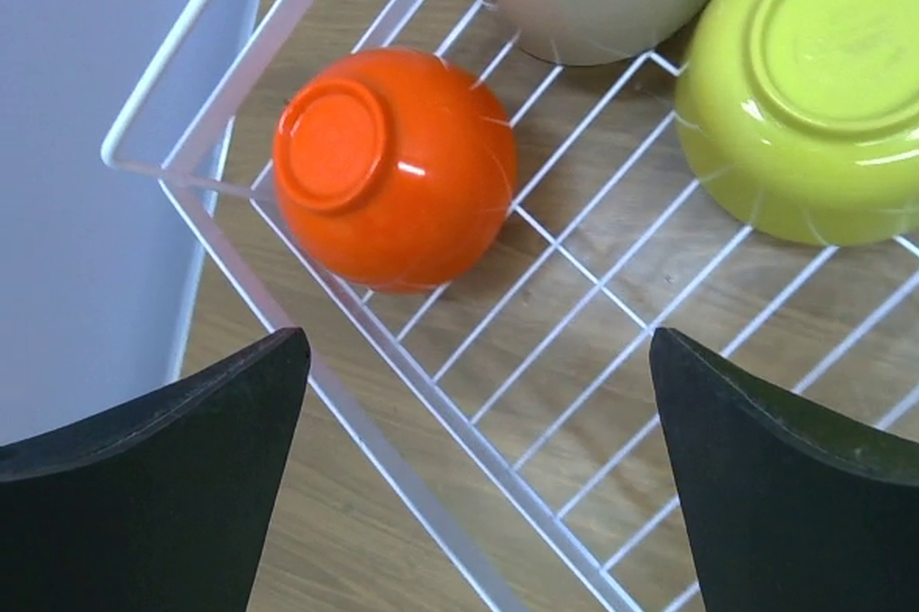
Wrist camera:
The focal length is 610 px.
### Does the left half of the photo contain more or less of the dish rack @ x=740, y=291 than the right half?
Less

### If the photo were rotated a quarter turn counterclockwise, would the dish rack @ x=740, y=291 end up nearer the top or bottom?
Top

